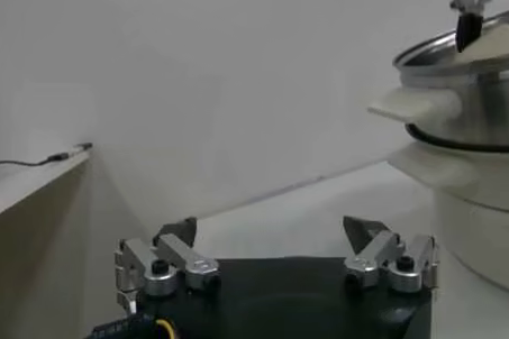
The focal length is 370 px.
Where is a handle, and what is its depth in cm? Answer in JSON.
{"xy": [414, 106], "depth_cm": 29.5}
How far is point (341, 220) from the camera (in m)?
0.559
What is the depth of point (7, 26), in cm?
66.8
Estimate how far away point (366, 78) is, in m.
0.681
